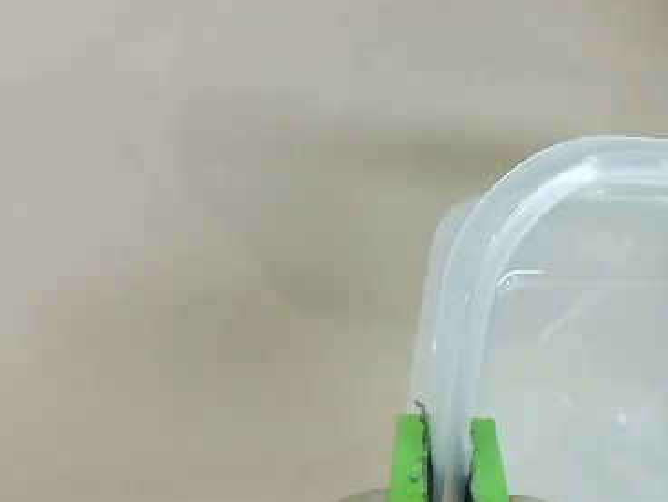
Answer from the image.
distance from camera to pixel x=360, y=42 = 0.333 meters
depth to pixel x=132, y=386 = 0.349 meters
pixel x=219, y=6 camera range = 0.324 meters
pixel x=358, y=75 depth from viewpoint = 0.336 meters
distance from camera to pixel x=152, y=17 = 0.322 meters
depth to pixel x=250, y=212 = 0.341 meters
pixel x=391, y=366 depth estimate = 0.360 meters
